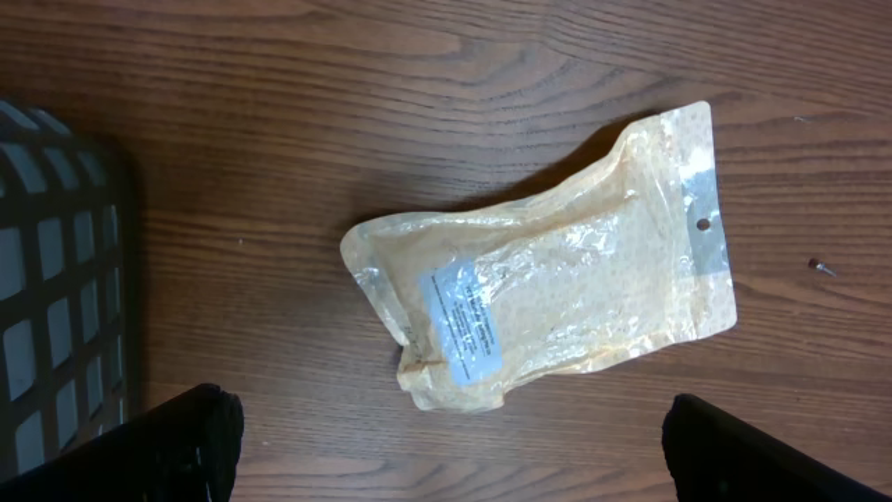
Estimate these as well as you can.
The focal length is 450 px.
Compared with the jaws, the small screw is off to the right.
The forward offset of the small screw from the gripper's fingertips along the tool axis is 0.219 m.
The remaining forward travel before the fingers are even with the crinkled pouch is 0.164 m.
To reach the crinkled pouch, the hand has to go right.
